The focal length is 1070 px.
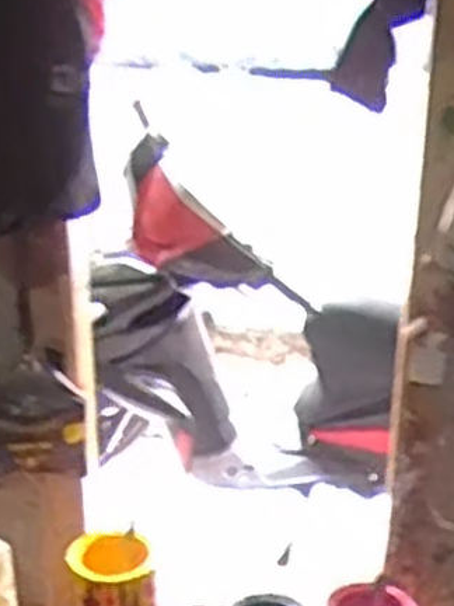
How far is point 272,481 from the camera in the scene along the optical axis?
2688mm

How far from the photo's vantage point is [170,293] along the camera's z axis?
90.13 inches

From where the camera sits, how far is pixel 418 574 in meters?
1.376

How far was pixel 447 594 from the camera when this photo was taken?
1.379m

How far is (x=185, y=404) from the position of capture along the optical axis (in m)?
2.523

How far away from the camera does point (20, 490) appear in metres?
1.362

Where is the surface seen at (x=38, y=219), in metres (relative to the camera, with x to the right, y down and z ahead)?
(-0.216, -0.093, 1.253)

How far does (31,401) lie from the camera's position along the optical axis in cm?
126.9

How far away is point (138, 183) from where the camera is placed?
2194mm

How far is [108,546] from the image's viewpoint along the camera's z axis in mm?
1284
